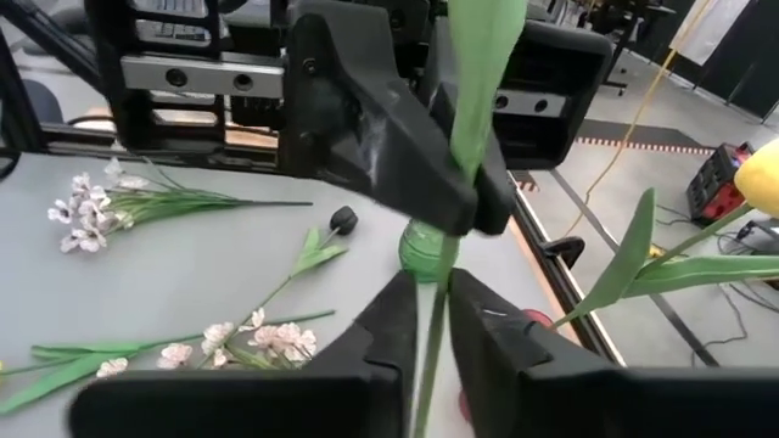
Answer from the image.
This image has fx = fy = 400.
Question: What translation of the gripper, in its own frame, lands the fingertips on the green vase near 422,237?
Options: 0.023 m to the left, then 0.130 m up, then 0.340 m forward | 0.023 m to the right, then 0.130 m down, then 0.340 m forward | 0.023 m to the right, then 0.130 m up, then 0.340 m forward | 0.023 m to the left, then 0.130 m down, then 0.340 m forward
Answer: 0.023 m to the right, then 0.130 m down, then 0.340 m forward

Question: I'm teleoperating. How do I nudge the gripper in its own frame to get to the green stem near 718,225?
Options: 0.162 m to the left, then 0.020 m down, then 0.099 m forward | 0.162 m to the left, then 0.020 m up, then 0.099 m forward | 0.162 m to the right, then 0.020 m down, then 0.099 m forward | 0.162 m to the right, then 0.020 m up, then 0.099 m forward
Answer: 0.162 m to the right, then 0.020 m down, then 0.099 m forward

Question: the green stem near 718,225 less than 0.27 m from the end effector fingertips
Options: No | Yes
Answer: Yes

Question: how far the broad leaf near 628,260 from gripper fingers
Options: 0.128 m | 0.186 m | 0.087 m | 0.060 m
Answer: 0.186 m

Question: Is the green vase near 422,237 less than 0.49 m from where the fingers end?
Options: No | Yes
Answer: Yes

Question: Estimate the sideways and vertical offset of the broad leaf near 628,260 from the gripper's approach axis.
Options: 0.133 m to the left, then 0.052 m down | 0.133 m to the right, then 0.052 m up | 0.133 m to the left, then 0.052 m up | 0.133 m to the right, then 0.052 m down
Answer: 0.133 m to the right, then 0.052 m down

